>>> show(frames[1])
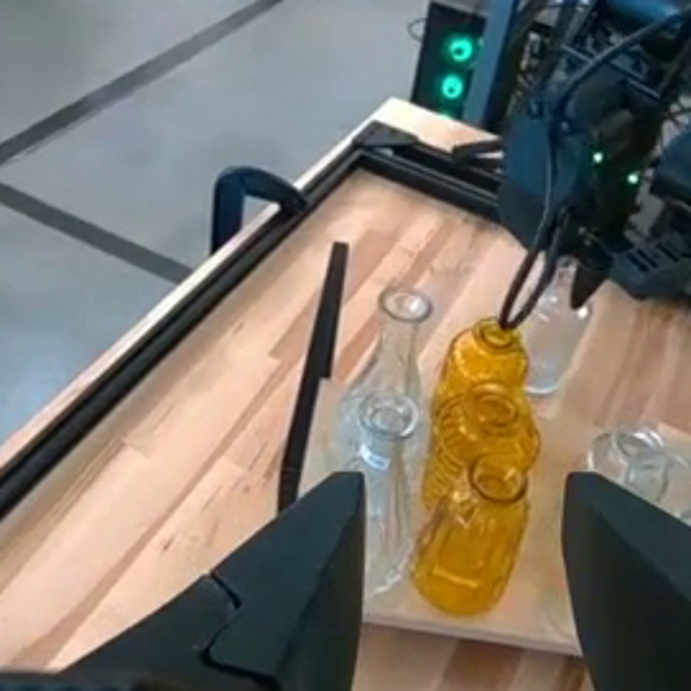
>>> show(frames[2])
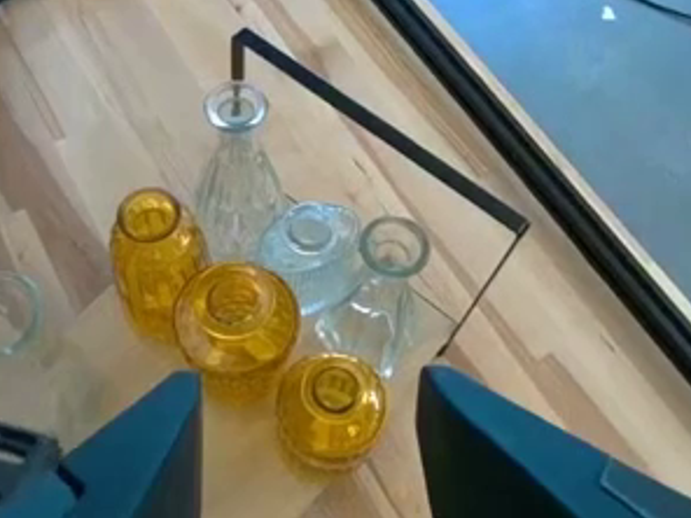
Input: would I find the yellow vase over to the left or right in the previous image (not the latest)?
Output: Right
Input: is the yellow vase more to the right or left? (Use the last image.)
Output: Left
